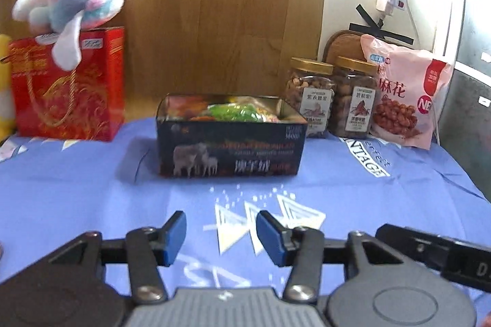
Prompt: Planning a pinch grasp on the dark tin box @ x=204, y=148: how wide is it?
Response: 19.9 cm

Prompt: Now determine: the pink snack bag @ x=409, y=77 or the dark tin box @ x=204, y=148, which is farther from the camera?
Response: the pink snack bag

Prompt: I want to know how far the red gift box @ x=80, y=103 is from the camera.
Response: 38.0 cm

Prompt: how far away is the dark tin box @ x=204, y=148 from the red gift box @ x=80, y=103
Response: 24.0 cm

